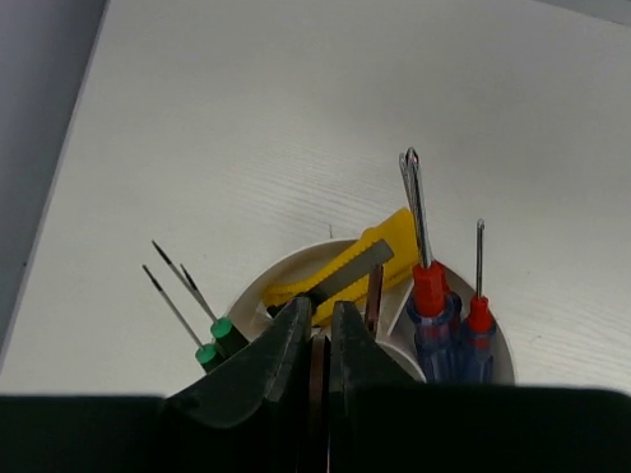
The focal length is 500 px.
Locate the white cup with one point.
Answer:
[298, 255]

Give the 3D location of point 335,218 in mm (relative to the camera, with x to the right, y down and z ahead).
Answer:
(14, -12, 328)

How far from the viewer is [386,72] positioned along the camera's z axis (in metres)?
0.331

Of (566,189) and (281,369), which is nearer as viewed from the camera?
(281,369)

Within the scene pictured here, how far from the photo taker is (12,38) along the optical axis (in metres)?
0.335

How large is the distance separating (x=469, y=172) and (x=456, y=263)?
0.195 feet

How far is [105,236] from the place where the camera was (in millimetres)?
343

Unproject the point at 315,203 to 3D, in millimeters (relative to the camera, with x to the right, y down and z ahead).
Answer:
(0, -22, 330)

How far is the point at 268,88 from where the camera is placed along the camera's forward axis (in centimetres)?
33.8

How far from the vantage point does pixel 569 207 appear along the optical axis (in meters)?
0.314

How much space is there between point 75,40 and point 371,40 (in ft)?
0.715

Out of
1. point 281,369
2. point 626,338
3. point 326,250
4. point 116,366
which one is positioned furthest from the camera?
point 116,366

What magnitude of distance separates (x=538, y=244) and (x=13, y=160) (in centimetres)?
36.3

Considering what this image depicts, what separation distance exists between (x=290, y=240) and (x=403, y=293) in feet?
0.421

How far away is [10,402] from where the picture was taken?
0.113 ft

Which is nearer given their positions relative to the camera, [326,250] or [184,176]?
[326,250]

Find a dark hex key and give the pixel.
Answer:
(315,402)

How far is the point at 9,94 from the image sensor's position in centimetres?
34.4

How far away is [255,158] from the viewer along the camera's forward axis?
0.336 m
